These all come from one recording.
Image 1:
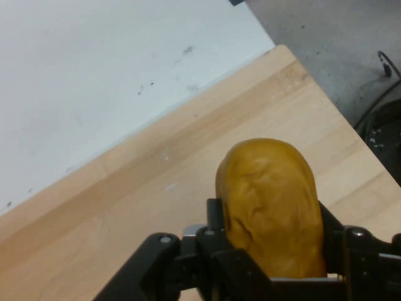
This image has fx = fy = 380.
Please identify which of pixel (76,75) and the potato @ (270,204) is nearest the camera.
potato @ (270,204)

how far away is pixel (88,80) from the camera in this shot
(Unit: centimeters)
37.1

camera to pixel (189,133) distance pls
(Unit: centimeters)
33.3

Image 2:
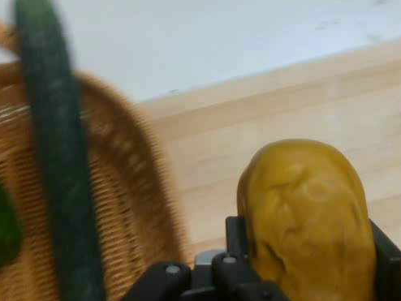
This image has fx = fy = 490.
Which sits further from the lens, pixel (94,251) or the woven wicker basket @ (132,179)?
woven wicker basket @ (132,179)

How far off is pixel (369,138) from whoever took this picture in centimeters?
42.5

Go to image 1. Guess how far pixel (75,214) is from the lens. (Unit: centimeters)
32.2

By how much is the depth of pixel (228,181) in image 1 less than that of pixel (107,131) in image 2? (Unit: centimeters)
26.7

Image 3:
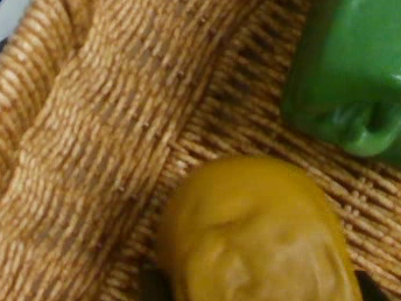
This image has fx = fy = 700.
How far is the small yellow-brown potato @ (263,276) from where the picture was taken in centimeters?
15.7

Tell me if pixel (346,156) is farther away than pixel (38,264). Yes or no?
Yes.

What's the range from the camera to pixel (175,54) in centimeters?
23.6

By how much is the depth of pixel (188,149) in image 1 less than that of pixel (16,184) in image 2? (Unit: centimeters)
11.6

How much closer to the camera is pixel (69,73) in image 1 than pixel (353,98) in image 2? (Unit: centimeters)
6.3

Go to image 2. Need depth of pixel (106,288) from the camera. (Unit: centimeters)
36.3

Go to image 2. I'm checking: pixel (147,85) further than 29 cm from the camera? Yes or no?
Yes.

